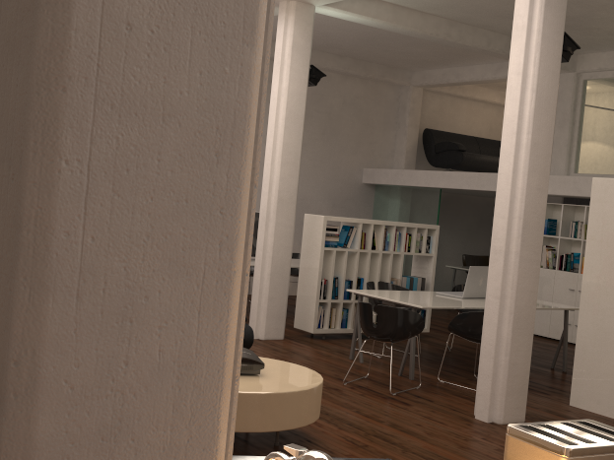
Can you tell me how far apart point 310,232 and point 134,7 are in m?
12.0

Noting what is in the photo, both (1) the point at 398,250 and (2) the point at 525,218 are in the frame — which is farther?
(1) the point at 398,250

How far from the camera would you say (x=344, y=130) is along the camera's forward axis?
64.6 ft

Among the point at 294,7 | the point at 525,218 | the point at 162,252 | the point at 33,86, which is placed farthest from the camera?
the point at 294,7

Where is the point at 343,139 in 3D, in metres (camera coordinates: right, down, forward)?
(0.83, -2.05, 19.70)

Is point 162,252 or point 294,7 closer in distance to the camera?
point 162,252

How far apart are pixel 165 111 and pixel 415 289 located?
1308 centimetres

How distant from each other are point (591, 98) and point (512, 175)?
814 cm

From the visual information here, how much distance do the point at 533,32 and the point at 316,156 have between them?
1068 centimetres

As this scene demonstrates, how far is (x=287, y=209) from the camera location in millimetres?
12954

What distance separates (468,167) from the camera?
2001cm

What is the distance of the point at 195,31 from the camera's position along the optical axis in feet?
4.92

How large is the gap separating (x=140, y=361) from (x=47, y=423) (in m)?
0.18

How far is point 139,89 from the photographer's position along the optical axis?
145 cm

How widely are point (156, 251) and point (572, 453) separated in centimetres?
159

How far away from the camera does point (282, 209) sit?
42.3ft

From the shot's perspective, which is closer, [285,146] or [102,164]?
[102,164]

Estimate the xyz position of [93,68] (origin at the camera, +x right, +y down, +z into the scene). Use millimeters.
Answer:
(-342, -259, 1407)

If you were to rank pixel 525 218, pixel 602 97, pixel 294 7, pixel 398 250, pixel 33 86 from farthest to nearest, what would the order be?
pixel 602 97, pixel 398 250, pixel 294 7, pixel 525 218, pixel 33 86

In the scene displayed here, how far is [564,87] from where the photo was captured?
54.1 feet

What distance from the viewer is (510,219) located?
8946 millimetres

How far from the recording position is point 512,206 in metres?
8.95

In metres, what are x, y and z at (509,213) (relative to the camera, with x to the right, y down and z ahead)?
(2.08, -0.17, 8.93)
